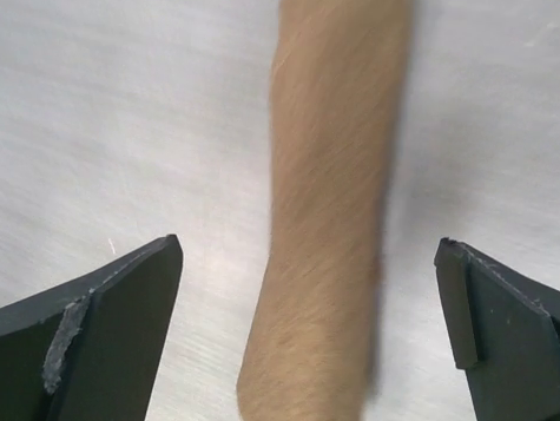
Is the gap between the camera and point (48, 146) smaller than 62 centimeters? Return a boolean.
True
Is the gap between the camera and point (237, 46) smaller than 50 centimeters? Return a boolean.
True
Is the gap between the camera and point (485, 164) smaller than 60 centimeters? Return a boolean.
True
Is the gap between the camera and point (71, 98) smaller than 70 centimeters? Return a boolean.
True
